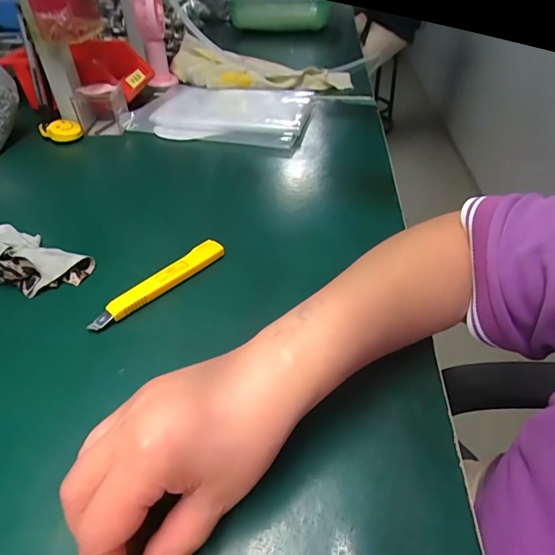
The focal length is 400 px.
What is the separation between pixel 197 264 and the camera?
0.361 metres

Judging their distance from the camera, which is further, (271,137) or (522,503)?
(271,137)

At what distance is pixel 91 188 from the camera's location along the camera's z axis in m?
0.645

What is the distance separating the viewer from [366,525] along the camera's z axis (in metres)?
0.212

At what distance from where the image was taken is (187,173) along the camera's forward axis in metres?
0.613

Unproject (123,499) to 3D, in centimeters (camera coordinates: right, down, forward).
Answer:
(-6.4, 9.2, 16.6)

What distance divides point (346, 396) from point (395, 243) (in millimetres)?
116

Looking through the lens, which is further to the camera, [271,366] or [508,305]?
[508,305]

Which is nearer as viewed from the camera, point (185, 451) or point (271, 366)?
point (185, 451)

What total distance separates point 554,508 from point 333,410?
0.122 meters

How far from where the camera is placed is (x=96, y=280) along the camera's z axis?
2.327ft

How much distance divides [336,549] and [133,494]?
11.0 cm

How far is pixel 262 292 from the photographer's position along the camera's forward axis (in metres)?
0.765

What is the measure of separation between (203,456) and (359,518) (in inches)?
3.92

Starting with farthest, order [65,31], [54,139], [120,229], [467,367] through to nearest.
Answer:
[120,229] > [54,139] > [65,31] > [467,367]

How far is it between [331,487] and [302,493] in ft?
0.055

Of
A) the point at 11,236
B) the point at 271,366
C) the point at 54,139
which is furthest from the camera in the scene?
the point at 54,139

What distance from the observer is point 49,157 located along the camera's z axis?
59.7 cm

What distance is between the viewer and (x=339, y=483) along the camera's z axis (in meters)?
0.227

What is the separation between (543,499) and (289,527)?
135 mm

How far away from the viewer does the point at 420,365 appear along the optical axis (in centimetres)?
27.7

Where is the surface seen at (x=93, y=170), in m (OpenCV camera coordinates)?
(-0.288, -0.167, 0.628)

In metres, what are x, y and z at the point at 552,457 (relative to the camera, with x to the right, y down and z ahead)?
(0.146, 0.095, 0.212)
